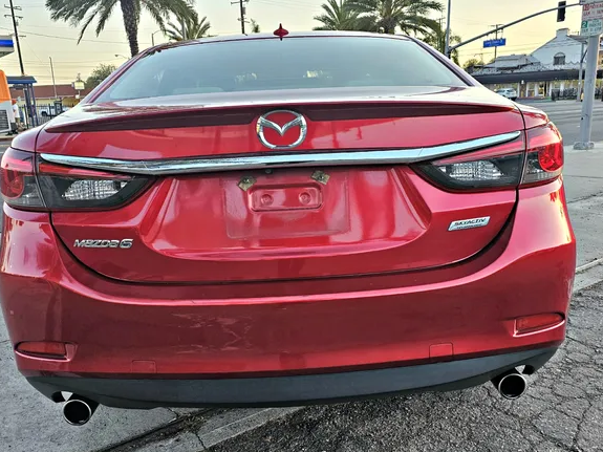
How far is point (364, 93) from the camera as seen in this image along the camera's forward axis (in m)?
1.69

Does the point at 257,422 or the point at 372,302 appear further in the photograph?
the point at 257,422

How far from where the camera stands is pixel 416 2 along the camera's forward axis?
92.3 feet

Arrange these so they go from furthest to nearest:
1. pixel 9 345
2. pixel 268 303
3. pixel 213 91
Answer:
1. pixel 9 345
2. pixel 213 91
3. pixel 268 303

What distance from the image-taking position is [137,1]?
70.0 feet

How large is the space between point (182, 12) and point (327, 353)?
22956mm

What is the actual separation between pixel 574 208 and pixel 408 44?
4.01m

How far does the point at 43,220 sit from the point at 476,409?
6.36 feet

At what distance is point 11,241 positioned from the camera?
1.60 m

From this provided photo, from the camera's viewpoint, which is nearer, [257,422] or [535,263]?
[535,263]

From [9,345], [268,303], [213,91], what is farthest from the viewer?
[9,345]

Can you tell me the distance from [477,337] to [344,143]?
2.36ft

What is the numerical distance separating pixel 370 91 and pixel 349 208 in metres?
0.47

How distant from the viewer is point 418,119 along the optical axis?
5.06ft

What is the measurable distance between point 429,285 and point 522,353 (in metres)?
0.42

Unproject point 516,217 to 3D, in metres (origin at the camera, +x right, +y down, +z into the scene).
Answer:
(0.66, -0.03, 1.62)

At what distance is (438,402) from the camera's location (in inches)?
94.7

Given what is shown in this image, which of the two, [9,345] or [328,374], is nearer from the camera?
[328,374]

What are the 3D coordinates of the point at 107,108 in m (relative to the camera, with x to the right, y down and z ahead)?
(-0.67, -0.40, 1.74)

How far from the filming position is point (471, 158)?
61.6 inches

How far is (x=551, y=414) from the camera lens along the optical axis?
2.30 meters

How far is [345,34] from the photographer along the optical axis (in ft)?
9.56

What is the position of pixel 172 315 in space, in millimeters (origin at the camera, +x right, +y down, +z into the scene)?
(-376, 259, 1506)
